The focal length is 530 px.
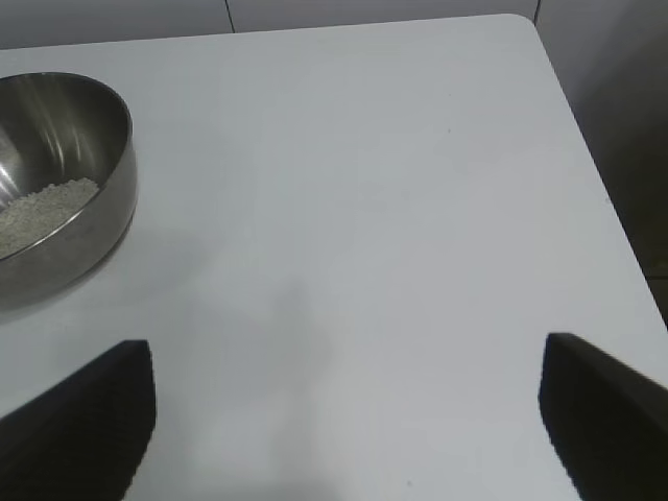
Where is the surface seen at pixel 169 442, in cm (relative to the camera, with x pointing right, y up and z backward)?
(-9.7, -11.8, -31.3)

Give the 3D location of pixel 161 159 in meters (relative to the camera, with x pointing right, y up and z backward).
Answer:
(-0.152, 0.069, -0.465)

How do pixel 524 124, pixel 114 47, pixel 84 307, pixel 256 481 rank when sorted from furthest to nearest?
pixel 114 47
pixel 524 124
pixel 84 307
pixel 256 481

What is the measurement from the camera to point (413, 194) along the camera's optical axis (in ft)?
1.392

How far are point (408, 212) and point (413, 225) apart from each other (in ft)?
0.047

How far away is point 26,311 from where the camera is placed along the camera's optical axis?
37.3cm

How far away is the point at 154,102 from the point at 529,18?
1.385ft

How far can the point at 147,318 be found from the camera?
0.368m

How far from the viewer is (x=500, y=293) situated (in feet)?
1.188

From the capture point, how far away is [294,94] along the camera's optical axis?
51.4cm

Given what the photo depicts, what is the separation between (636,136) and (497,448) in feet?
1.952

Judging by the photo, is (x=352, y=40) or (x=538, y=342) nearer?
(x=538, y=342)

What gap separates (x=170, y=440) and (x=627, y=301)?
0.299 m

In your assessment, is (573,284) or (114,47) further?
(114,47)

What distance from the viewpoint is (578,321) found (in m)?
0.346

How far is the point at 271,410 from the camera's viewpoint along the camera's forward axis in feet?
1.054

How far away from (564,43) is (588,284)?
38.4 cm

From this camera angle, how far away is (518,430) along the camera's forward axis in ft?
1.004

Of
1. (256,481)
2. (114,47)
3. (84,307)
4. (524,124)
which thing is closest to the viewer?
(256,481)

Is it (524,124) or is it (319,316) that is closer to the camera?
(319,316)

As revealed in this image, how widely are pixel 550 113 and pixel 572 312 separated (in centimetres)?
20.5

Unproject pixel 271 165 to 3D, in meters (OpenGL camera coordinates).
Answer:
(-0.056, 0.062, -0.454)

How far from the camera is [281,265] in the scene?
1.272ft
